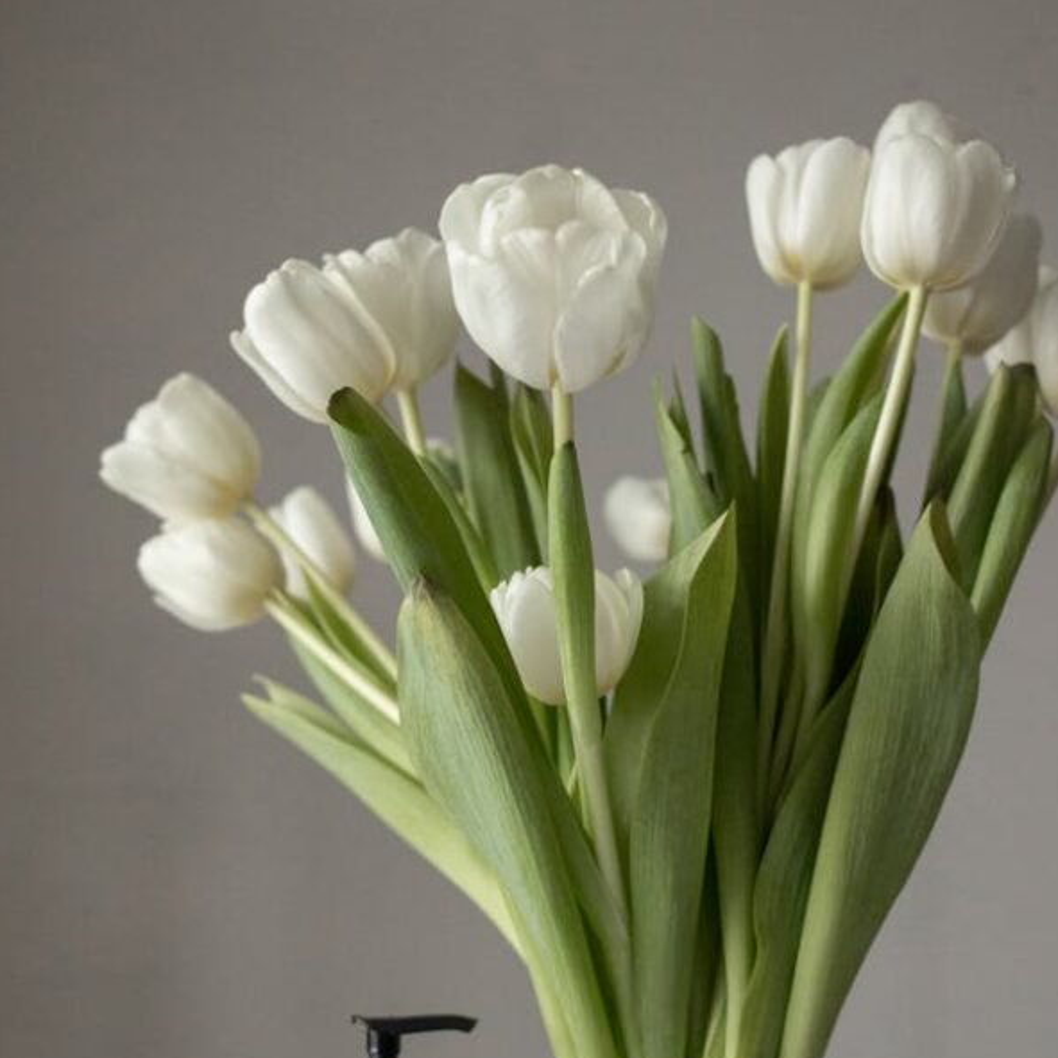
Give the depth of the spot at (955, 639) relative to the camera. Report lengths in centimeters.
101.3 centimeters
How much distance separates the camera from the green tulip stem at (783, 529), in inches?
42.3 inches
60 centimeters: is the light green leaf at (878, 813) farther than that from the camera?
yes
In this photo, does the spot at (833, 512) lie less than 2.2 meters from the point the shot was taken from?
yes
